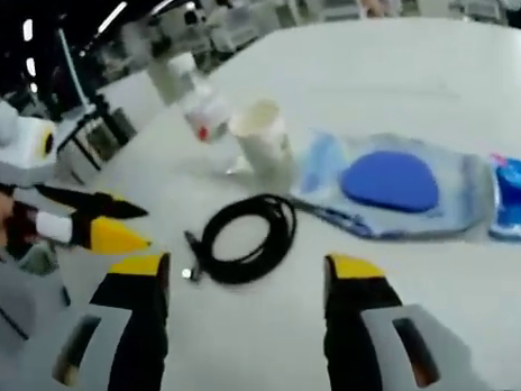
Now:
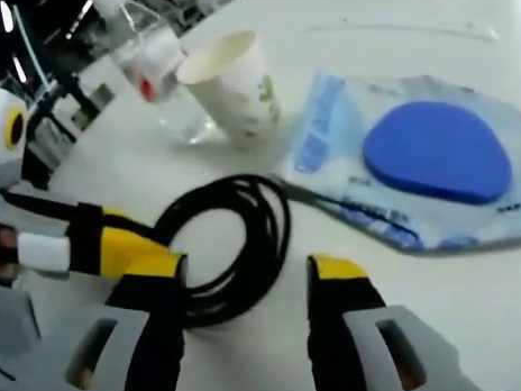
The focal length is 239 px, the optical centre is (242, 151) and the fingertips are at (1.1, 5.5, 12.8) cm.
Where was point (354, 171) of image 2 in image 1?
[335, 192]
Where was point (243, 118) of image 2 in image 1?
[268, 159]
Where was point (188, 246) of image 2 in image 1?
[228, 237]
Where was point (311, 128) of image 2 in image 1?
[311, 166]
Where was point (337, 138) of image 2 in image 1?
[326, 173]
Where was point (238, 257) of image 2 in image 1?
[263, 243]
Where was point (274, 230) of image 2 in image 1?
[286, 226]
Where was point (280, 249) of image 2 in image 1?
[289, 237]
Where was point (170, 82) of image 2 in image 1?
[220, 130]
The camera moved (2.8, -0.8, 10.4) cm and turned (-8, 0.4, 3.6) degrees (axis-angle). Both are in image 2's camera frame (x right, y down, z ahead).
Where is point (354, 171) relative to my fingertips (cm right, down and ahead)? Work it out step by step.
Match in image 1: (335, 192)
Lens distortion: too large to triangulate
Depth ≈ 13.5 cm
Right of the camera ≈ 6.9 cm
Down from the camera ≈ 1.2 cm
Offset = (right, down, depth) - fingertips = (6.9, 1.2, 13.5) - (1.1, 5.5, 12.8) = (5.8, -4.3, 0.7) cm
Between the fingers? no
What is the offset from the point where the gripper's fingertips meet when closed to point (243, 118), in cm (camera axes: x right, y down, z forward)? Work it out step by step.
Match in image 1: (268, 159)
Lens distortion: small
Without the rotation = (268, 159) rotated by (8, -0.4, -3.6) degrees = (266, 124)
Shift in x = 266 - 243 = 23 px
Pixels from centre = 266 - 242 = 24 px
Depth = (focal length * move right - pixels from centre * move ahead) / shift = (239 * 2.8 - 24 * 10.4) / 23 = (669.2 - 249.6) / 23 = 419.6 / 23 = 18.2 cm
Right of the camera = (x - centre x) * depth / focal length = (243 - 242) * 18.2 / 239 = 0.1 cm
Down from the camera = (y - centre y) * depth / focal length = (118 - 151) * 18.2 / 239 = -2.5 cm
Offset = (right, down, depth) - fingertips = (0.1, -2.5, 18.2) - (1.1, 5.5, 12.8) = (-1.0, -8.0, 5.4) cm
Between the fingers? no
